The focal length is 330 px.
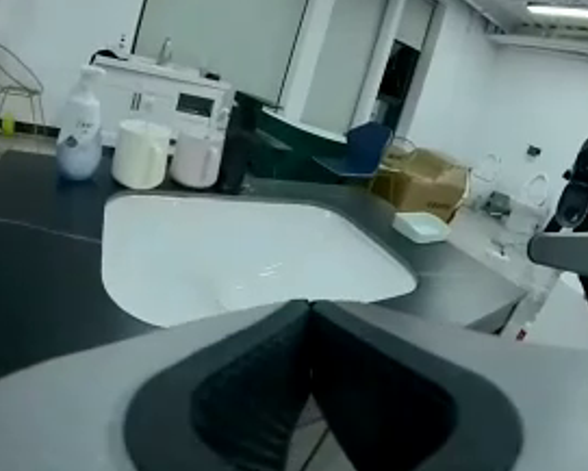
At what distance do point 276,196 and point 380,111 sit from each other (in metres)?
3.920

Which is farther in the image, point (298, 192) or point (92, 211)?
point (298, 192)

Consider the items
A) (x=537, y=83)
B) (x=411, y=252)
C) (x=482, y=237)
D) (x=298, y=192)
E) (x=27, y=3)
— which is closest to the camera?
(x=411, y=252)

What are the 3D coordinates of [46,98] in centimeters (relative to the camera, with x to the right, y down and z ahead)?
(-203.0, -98.3, 214.1)

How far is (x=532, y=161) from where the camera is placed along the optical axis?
3952mm

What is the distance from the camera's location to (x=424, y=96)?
12.722 feet

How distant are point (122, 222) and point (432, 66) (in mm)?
4441

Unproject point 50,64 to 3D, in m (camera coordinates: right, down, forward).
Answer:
(-1.974, -1.238, 2.026)

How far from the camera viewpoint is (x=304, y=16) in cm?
286.8

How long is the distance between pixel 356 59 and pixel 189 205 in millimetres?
3619

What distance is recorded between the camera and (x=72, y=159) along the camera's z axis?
16.73 inches

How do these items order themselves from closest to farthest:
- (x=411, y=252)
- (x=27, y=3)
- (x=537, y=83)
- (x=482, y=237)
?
(x=411, y=252) < (x=27, y=3) < (x=482, y=237) < (x=537, y=83)

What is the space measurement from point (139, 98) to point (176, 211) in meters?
2.103

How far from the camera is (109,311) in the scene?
284mm

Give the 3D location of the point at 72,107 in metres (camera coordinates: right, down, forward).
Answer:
(-0.325, -0.168, 0.400)

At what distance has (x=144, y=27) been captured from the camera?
2314mm

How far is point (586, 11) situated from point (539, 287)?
280.1cm

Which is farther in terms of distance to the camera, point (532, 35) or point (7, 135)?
point (532, 35)

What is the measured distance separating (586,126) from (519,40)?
1.568 m

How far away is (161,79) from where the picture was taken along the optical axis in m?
2.104

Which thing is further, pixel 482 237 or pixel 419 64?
pixel 419 64

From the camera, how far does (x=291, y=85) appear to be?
3123 millimetres

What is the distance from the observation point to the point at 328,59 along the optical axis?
323.8 cm
